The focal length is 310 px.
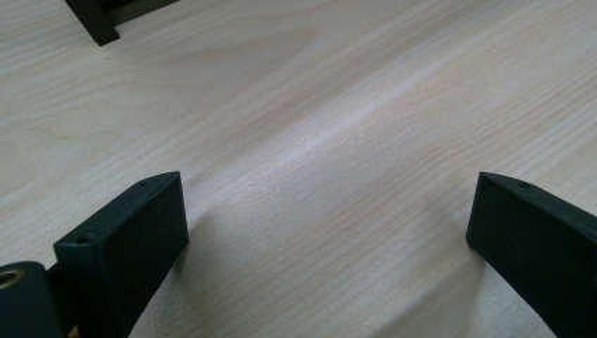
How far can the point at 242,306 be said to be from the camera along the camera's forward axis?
121 mm

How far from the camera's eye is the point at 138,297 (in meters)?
0.073

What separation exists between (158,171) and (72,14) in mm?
147

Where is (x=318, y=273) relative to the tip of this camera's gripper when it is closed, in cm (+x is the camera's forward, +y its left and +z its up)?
(1.3, 0.1, -3.6)

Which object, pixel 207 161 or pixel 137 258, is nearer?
pixel 137 258

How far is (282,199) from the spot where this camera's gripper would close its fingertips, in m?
0.034

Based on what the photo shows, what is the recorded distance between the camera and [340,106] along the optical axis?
0.548 ft

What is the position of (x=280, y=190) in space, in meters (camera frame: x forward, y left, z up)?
(0.144, 0.008, -0.010)

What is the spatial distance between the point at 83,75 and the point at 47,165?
0.200 ft

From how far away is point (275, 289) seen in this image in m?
0.124

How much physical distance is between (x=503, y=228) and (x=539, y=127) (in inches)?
4.26

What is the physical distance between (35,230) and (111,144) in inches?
1.98

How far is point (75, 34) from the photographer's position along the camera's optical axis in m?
0.197

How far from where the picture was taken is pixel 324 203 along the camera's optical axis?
0.141 m

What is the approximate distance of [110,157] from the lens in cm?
15.4

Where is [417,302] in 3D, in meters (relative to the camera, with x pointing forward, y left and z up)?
(0.121, -0.047, -0.053)

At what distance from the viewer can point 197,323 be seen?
0.387 feet

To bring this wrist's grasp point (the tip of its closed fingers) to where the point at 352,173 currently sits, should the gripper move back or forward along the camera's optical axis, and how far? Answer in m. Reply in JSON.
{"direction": "forward", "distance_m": 0.034}

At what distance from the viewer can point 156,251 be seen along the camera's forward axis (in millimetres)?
82

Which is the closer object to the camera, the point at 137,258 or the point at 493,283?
the point at 137,258

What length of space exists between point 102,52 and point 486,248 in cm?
22.5

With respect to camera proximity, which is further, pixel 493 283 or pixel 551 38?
pixel 551 38

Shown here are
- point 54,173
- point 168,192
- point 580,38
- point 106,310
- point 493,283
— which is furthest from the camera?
point 580,38

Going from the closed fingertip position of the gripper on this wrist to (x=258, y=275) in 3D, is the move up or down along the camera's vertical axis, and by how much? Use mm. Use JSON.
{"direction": "down", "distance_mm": 36}

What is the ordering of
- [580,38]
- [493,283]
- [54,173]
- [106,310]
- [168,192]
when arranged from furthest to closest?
[580,38] > [54,173] > [493,283] > [168,192] > [106,310]

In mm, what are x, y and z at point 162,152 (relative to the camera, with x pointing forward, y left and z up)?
(154, 69, 8)

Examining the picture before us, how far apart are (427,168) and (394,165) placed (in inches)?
0.61
